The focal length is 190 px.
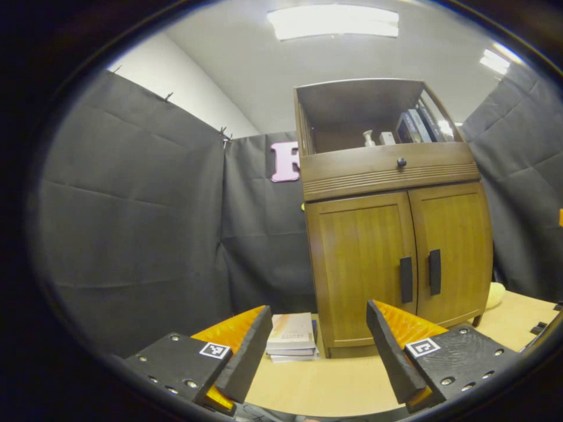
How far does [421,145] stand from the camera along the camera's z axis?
0.436m

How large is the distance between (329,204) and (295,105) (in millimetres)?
531

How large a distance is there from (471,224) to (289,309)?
1118 millimetres

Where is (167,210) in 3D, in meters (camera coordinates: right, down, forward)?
(-0.579, -0.004, 0.820)

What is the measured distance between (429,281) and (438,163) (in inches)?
16.09

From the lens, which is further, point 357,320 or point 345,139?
point 345,139

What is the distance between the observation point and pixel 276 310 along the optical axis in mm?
1065

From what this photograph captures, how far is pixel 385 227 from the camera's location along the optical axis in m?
0.452

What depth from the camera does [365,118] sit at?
84.3 cm

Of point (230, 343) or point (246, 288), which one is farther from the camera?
point (246, 288)

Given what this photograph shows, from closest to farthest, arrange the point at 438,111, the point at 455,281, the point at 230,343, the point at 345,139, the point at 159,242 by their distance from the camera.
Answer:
the point at 230,343 < the point at 455,281 < the point at 438,111 < the point at 159,242 < the point at 345,139

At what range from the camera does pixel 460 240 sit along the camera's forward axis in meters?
0.355

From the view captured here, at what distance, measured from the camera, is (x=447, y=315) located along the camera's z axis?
1.045 feet

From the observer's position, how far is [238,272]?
1118mm

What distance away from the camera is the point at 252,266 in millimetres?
1117

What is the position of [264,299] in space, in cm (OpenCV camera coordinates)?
(-13.4, 63.6, 108.1)

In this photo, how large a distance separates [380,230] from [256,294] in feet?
3.101

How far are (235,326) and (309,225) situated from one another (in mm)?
437

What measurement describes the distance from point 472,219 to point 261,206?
44.00 inches

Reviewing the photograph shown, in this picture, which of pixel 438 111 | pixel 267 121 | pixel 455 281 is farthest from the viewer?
pixel 267 121

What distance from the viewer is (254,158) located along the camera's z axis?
1356mm

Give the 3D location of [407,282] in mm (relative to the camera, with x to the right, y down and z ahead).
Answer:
(330, 225, 388)

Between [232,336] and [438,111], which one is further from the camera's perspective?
[438,111]
